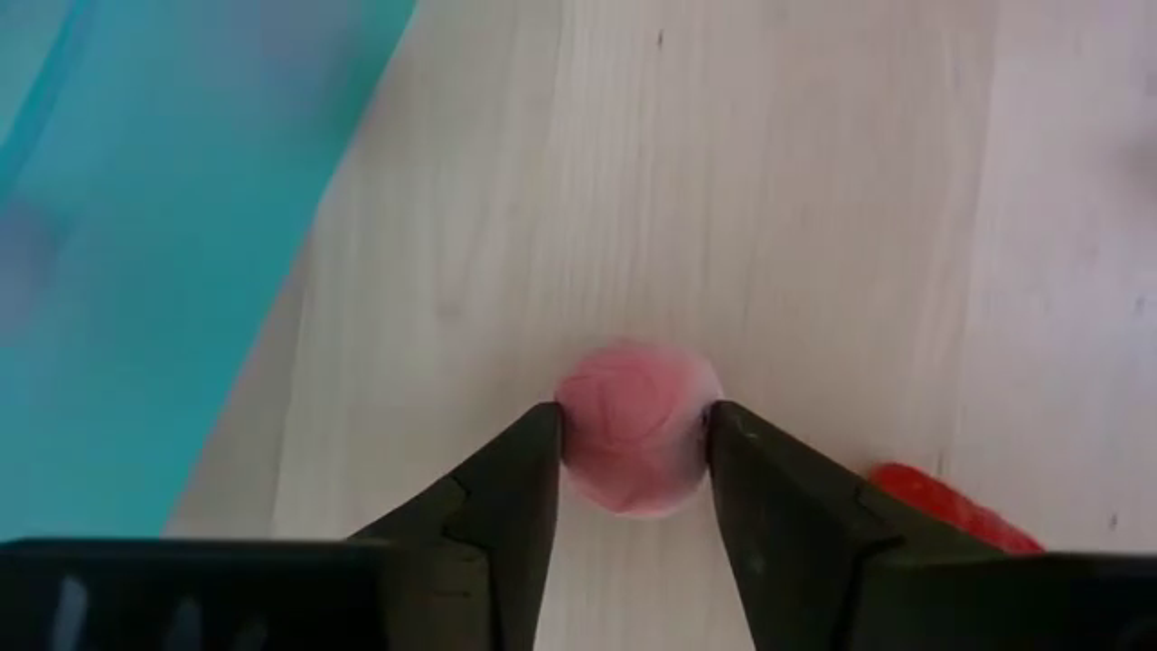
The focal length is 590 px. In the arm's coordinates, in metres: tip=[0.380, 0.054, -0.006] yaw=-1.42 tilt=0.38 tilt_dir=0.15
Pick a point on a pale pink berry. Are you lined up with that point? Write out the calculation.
Pale pink berry: at (630, 429)
Spot straight below the gripper: (637, 433)
Offset right in the image ≈ -0.002 m
Offset up in the image ≈ 0.001 m
Image right, in the arm's axes = (cos(yaw), sin(yaw)) = (cos(-1.42), sin(-1.42)) = (0.150, -0.989)
Image up, in the arm's axes = (-sin(yaw), cos(yaw)) = (0.989, 0.150)
Move = offset right × image right + offset up × image up = -0.002 × (0.150, -0.989) + 0.001 × (0.989, 0.150) = (0.001, 0.002) m
Target = tip + move = (0.380, 0.054) + (0.001, 0.002) = (0.381, 0.056) m
Length of the move = √(0.001² + 0.002²) = 0.002 m
Lined up (within 0.02 m)? 0.002 < 0.02, so yes
